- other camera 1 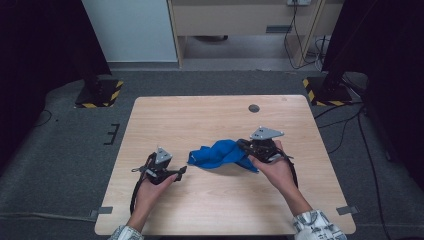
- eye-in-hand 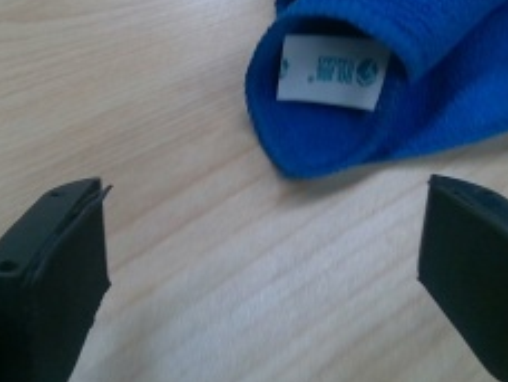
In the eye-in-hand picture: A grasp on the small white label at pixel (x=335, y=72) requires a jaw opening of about 2.1 centimetres.
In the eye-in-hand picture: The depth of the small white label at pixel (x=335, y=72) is 14.6 centimetres.
